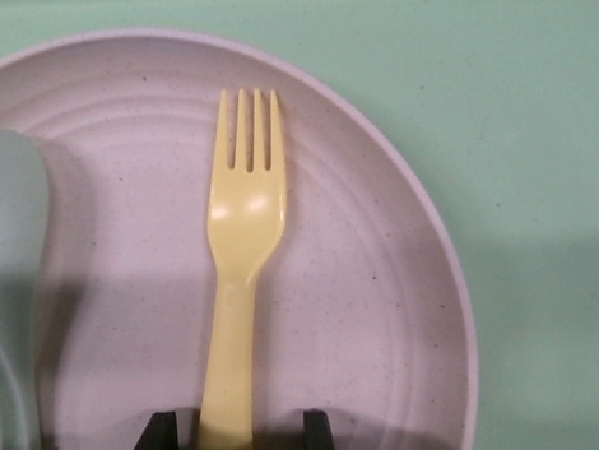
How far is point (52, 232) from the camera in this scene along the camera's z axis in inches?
6.28

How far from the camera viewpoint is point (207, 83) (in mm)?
155

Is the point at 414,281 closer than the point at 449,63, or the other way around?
the point at 414,281

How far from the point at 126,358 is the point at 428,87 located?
13.4cm

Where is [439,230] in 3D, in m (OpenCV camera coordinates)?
(0.038, 0.002, 0.138)

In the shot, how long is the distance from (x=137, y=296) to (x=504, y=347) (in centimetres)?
12.0

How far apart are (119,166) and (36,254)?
0.039m

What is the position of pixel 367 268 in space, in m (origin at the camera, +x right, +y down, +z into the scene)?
(0.022, 0.014, 0.160)

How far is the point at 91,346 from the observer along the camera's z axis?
0.512 feet

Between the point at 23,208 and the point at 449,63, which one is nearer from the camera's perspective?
the point at 23,208

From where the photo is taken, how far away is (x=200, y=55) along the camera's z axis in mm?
148

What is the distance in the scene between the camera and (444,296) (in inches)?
5.56

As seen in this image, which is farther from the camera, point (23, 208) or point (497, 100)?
point (497, 100)

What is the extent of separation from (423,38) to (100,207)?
12.2cm

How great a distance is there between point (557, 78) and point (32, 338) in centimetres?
18.9

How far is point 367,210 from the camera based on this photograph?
6.16 inches

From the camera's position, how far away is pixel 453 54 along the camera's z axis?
17.0 cm

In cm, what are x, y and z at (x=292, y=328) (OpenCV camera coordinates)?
(-0.2, 3.3, 15.8)

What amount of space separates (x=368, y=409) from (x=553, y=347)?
0.062m

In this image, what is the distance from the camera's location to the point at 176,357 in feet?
0.510

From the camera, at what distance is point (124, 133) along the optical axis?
0.164 metres
